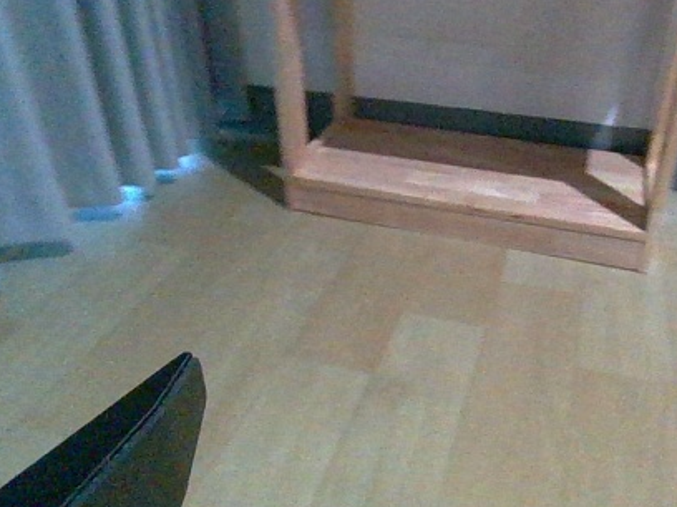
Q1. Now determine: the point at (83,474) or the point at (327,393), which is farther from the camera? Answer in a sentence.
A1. Of the point at (83,474) and the point at (327,393), the one farther from the camera is the point at (327,393).

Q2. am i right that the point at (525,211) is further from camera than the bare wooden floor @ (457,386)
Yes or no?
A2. Yes.

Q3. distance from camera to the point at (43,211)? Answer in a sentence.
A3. Relative to the camera, the point at (43,211) sits at a depth of 1.054m.

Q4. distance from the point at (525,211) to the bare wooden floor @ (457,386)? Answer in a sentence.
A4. The distance of the point at (525,211) from the bare wooden floor @ (457,386) is about 0.362m.

